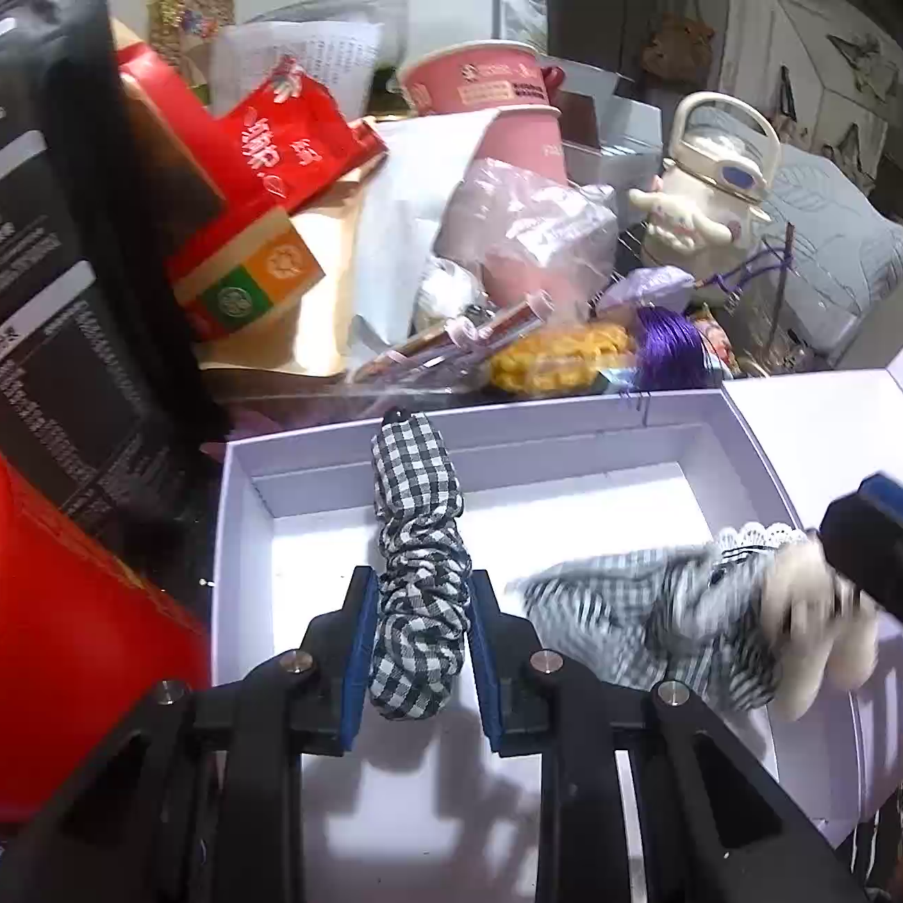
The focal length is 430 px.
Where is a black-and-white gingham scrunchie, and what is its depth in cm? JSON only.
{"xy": [419, 503], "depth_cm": 12.1}
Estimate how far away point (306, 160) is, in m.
0.177
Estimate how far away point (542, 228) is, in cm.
12.7
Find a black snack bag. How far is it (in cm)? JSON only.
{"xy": [96, 418], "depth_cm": 11.7}
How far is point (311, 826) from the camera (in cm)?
11.6
